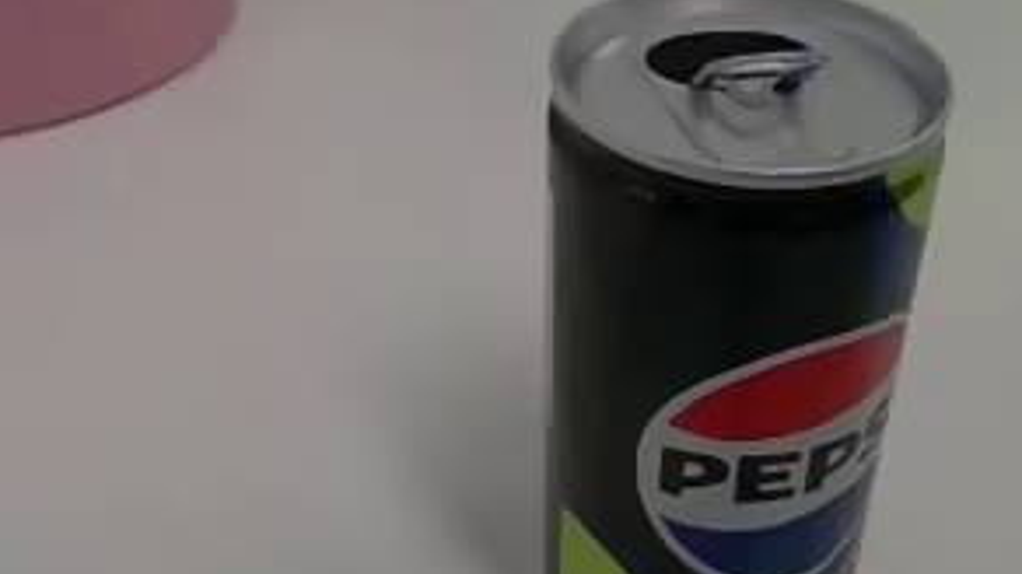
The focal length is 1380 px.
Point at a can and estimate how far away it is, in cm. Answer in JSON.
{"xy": [743, 351], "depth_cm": 17.3}
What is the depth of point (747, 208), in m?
0.16
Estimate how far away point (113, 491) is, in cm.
25.8
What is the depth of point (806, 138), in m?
0.17
